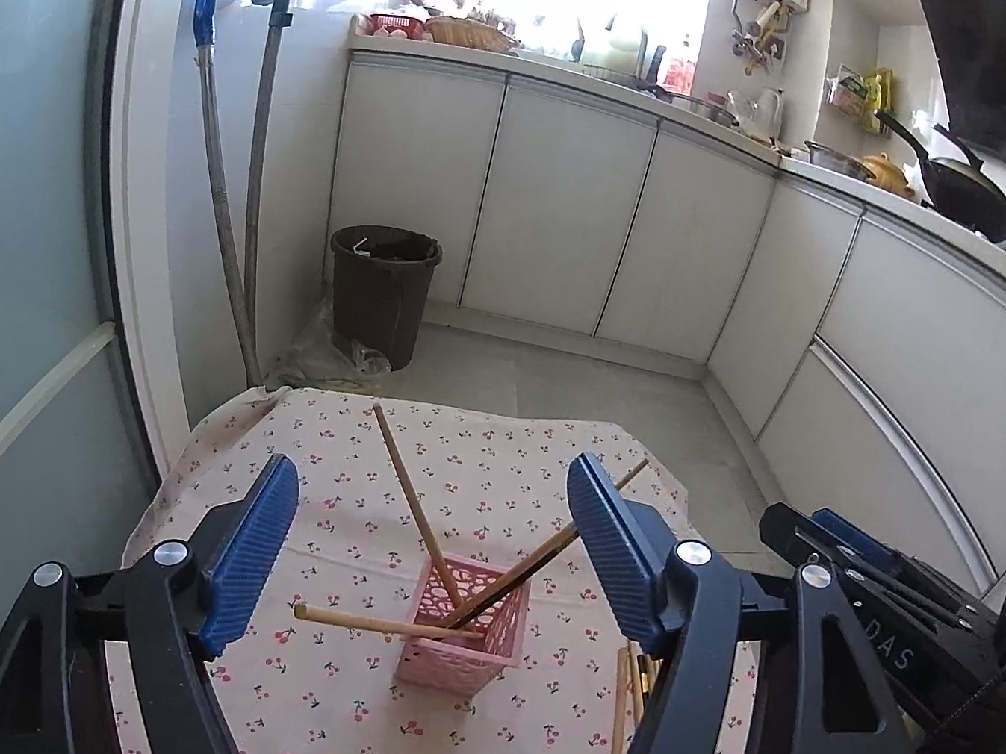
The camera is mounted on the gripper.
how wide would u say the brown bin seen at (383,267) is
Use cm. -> ~21.6 centimeters
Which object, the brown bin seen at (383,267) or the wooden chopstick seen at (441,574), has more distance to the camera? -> the brown bin
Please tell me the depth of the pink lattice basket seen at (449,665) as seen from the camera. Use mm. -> ~263 millimeters
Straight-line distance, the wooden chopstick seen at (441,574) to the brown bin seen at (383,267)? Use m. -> ~0.745 meters
